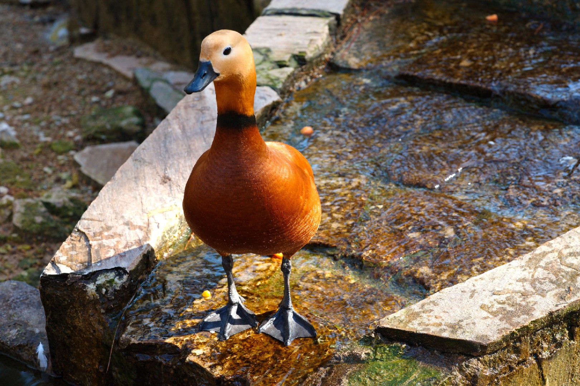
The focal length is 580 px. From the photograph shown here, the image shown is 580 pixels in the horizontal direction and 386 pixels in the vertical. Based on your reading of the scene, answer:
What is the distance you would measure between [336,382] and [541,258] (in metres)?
0.98

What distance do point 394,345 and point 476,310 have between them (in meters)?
0.33

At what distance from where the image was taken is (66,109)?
6230 mm

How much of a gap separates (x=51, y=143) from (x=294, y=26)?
2710 mm

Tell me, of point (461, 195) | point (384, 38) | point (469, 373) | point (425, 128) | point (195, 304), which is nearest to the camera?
point (469, 373)

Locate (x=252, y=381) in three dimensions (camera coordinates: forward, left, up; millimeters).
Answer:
(2123, 137, -696)

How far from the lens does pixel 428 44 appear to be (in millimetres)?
4465

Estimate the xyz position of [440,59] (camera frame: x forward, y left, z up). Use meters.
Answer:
(4.22, -1.10, 0.98)

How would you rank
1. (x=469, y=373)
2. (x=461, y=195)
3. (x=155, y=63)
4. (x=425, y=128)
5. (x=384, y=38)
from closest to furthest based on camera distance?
(x=469, y=373), (x=461, y=195), (x=425, y=128), (x=384, y=38), (x=155, y=63)

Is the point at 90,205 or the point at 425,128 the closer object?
the point at 90,205

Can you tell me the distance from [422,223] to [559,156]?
98 cm

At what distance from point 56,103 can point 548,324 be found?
569cm

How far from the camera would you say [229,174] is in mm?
1974

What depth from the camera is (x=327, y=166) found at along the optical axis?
11.1 ft

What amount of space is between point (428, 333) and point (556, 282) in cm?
57

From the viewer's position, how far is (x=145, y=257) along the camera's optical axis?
264cm

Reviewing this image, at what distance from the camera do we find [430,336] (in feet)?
6.70

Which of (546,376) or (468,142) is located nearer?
(546,376)

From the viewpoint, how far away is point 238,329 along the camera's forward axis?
7.72 ft

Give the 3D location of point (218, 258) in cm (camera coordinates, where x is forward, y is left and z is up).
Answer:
(282, 35, -32)

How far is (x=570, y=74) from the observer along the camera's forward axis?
3820mm

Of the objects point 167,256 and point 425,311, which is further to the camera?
point 167,256

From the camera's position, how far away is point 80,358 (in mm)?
2645
